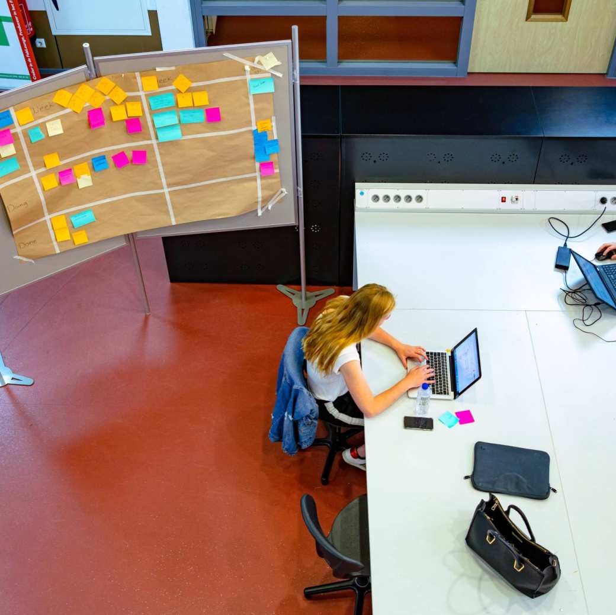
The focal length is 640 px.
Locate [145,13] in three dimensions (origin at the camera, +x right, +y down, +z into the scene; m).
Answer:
(-1.27, -2.30, 5.02)

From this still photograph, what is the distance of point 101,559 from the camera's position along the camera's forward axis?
267cm

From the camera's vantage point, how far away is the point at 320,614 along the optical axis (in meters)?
2.47

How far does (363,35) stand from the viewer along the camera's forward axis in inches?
211

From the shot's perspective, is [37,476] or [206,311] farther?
[206,311]

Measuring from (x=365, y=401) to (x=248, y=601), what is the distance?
3.11 ft

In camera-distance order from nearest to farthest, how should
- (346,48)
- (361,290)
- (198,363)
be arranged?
(361,290), (198,363), (346,48)

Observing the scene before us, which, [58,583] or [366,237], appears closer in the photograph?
[58,583]

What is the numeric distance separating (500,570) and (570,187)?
2.20 meters

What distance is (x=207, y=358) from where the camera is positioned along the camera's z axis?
3555 millimetres

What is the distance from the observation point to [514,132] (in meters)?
3.30

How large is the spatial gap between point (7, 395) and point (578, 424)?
2.76m

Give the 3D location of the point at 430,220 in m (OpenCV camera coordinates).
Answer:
(0.64, -0.45, 3.35)

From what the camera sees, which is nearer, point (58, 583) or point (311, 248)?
point (58, 583)

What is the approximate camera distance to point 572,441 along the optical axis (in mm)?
2287

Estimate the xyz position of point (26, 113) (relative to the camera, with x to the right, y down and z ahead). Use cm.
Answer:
(-119, -82, 272)

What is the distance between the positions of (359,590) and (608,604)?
85 centimetres

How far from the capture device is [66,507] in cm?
286

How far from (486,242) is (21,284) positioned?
2.29 m

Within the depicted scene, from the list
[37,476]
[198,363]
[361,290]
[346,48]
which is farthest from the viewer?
[346,48]

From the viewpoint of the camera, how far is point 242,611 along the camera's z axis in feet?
8.19

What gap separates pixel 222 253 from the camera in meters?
3.95

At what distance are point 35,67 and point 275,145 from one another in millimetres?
3154
